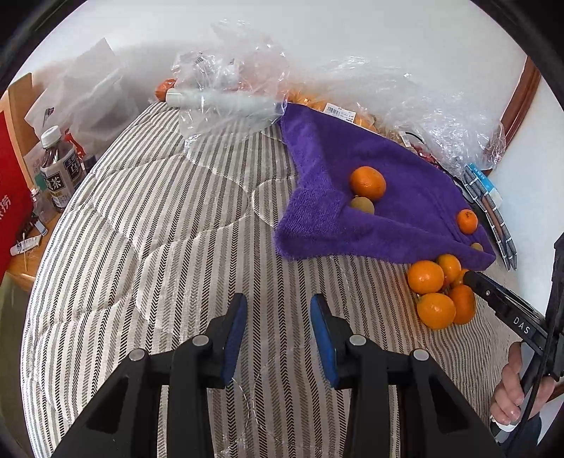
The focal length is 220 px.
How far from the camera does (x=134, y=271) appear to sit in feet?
0.386

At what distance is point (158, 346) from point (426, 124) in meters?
0.578

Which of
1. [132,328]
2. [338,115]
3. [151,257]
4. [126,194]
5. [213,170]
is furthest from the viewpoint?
[338,115]

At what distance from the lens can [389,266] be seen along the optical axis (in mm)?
181

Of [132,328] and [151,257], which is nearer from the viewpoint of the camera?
[132,328]

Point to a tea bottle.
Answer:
[58,169]

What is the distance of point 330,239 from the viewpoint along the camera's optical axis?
15.0cm

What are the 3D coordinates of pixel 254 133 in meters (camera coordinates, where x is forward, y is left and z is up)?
(0.251, 0.031, 0.142)

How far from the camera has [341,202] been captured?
0.141m

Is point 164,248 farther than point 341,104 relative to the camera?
No

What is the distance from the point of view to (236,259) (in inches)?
5.66

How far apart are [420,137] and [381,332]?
41.4cm

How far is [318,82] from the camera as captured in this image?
32.8 cm

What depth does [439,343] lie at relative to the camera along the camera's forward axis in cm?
14.3

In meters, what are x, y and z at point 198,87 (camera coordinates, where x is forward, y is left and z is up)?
(0.182, 0.088, 0.173)

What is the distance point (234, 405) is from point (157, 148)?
0.239 metres

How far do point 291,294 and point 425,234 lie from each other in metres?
0.136

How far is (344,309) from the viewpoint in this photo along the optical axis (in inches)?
5.64
